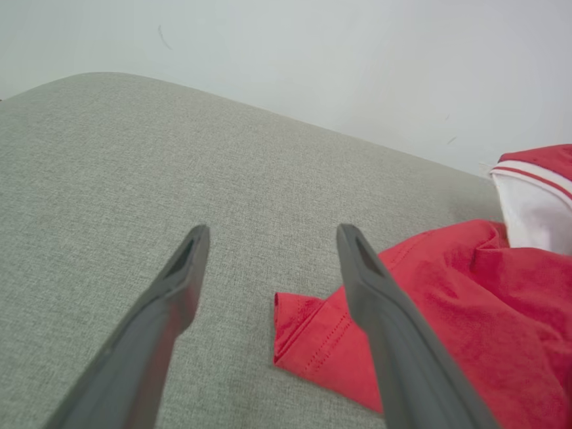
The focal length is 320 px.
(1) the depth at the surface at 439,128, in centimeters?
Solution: I'd estimate 59.5cm.
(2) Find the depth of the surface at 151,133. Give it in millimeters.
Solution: Looks like 279mm.
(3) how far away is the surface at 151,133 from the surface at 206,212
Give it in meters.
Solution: About 0.116m, straight-line.
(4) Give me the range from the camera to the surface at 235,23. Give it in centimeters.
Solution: The camera is 50.9cm from the surface at 235,23.
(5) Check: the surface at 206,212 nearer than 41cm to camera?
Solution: Yes.
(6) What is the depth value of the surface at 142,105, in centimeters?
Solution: Close to 32.4cm.
